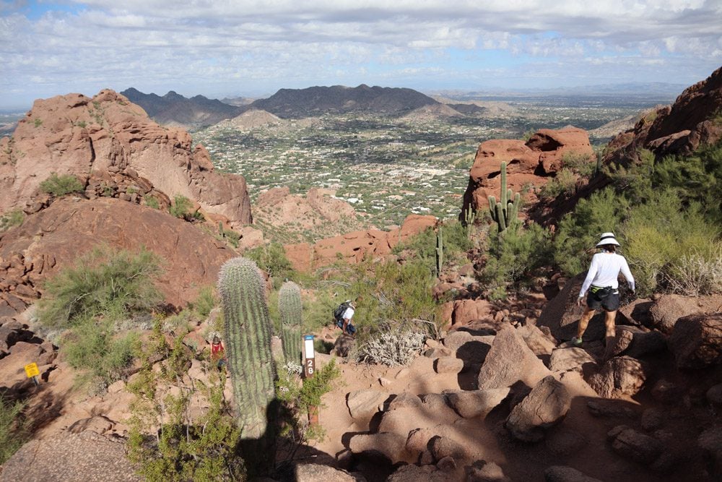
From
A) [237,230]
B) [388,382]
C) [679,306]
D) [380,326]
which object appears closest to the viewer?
[679,306]

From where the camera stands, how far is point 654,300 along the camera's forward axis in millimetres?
6172

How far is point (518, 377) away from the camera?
5.34 metres

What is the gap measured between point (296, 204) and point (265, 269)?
2329cm

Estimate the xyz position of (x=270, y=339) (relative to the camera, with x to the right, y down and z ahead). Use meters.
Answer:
(-1.11, 1.20, 5.30)

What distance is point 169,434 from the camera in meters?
3.91

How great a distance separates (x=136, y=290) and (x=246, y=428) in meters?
8.03

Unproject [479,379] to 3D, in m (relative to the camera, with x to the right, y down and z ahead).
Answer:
(1.57, 1.83, 5.74)

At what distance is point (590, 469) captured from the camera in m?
3.87

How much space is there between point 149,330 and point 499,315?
828cm

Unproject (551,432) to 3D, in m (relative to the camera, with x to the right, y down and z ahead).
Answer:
(1.89, 1.90, 4.30)

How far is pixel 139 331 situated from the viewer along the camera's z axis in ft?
32.6

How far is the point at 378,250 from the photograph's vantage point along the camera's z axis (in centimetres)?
2738

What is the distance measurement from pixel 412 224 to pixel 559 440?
24.9 meters

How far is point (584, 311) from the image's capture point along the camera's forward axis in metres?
5.94

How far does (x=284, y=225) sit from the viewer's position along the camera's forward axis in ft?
140

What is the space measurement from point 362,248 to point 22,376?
2075 centimetres

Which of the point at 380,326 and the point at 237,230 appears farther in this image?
the point at 237,230

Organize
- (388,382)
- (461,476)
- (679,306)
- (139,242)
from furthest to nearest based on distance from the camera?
(139,242), (388,382), (679,306), (461,476)

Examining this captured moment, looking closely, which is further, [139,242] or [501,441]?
[139,242]

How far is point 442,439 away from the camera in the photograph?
14.2 feet

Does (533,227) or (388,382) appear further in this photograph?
(533,227)

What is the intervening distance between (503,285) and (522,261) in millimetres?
1118
